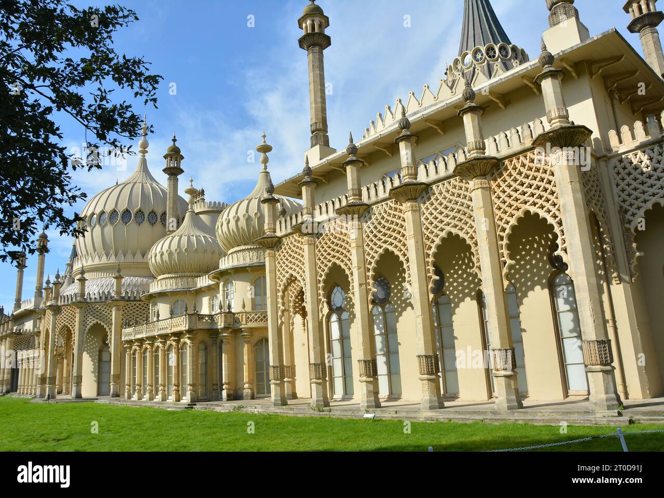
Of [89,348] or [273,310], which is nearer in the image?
[273,310]

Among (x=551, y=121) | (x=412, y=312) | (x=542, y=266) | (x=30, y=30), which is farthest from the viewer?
(x=412, y=312)

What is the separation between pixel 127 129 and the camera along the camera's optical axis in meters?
8.68

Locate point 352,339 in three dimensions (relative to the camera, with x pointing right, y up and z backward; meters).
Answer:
(0.71, -3.15, -18.27)

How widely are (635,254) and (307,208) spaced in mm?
9507

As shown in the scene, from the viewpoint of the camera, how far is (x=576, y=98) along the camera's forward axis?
13.8m

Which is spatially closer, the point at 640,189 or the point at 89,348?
the point at 640,189

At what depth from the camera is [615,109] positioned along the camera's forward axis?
1447 centimetres

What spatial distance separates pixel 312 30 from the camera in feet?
72.5

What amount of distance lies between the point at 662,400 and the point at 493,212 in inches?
210

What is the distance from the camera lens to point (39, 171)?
7.66 m

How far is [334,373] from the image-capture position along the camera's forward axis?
18.9 m

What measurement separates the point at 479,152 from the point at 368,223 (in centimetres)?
403

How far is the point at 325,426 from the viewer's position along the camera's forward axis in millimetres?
12359

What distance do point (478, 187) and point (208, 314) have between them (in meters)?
15.6

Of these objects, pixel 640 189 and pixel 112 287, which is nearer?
pixel 640 189

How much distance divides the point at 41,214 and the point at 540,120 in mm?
10384

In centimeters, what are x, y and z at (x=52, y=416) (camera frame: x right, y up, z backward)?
(-1073, -642, -2008)

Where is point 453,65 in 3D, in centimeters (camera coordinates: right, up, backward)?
(429, 647, -1857)

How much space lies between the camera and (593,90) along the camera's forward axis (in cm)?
1362

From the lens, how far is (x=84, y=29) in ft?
27.2

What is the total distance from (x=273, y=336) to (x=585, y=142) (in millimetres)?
11317

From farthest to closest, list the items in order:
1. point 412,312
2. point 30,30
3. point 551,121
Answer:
point 412,312, point 551,121, point 30,30
